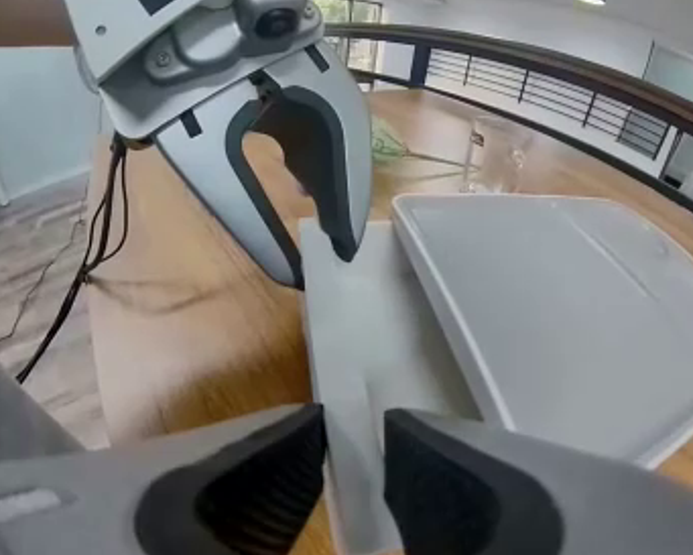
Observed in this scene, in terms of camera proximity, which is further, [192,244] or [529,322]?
[192,244]

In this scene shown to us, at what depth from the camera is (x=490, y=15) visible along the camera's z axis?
4.102 meters

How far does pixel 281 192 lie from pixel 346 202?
0.244 metres

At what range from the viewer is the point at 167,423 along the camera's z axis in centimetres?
16.8

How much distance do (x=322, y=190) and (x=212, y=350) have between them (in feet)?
0.450

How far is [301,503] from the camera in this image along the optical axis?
0.291ft

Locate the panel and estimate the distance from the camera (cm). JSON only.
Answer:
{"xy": [342, 356], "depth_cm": 13.4}

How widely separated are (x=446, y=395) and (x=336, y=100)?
17.1 cm

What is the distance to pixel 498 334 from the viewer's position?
0.127m

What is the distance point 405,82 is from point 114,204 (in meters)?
1.267

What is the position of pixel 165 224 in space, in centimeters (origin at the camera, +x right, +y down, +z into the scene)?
(-20.1, -5.6, 30.9)

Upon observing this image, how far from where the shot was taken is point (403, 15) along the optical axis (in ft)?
15.952

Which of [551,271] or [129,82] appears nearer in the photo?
[129,82]

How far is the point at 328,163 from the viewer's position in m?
0.153

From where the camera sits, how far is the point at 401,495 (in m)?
0.091

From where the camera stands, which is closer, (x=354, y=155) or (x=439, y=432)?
(x=439, y=432)

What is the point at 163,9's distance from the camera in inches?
2.92

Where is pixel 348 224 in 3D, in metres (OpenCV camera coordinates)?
(0.001, -0.028, 0.160)
